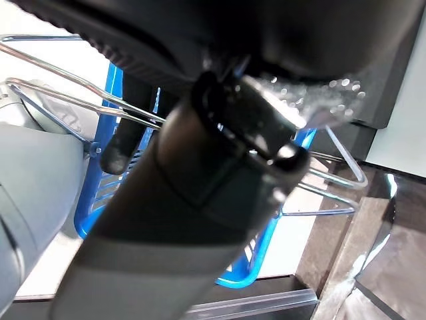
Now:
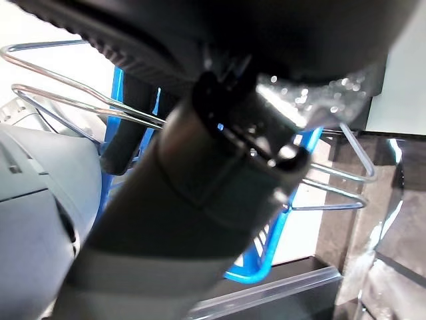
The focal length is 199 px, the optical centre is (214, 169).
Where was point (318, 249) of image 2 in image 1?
[300, 268]
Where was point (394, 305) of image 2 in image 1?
out of view
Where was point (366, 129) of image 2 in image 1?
[366, 160]
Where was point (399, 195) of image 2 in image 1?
[387, 228]
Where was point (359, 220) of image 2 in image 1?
[345, 248]
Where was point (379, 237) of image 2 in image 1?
[361, 267]
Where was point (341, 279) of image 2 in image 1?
[317, 302]
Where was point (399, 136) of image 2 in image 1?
[397, 173]
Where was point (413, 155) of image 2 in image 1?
[408, 193]
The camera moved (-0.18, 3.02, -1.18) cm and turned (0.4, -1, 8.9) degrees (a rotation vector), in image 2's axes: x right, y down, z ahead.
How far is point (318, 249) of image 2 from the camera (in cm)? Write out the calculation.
In image 1: (300, 268)
Lens distortion: small
Without the rotation = (300, 268) rotated by (-0.4, 1, -8.9) degrees = (319, 256)
Disparity in y = 256 - 249 = 7 px, too small to triangulate
Depth ≈ 92.0 cm
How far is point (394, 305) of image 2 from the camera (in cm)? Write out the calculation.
In image 1: out of view, so can't triangulate
Depth ≈ 79.1 cm
